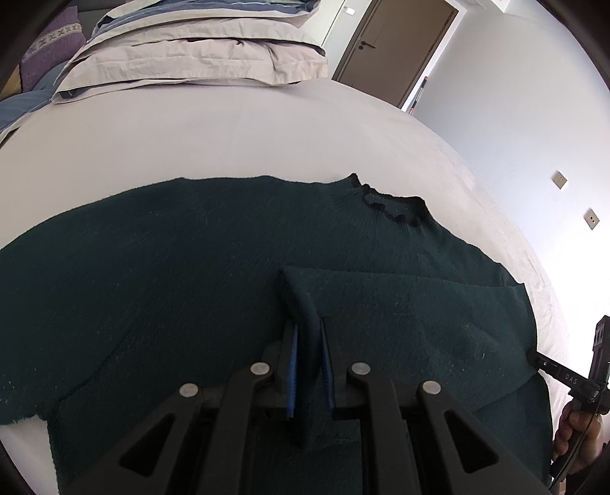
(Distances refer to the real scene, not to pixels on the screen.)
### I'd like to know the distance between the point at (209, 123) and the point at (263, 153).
9.5cm or so.

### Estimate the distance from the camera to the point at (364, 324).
Somewhere near 12.6cm.

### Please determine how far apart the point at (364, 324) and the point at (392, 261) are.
Around 6.4cm, point to point.

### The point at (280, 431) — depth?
Maybe 8.3cm.

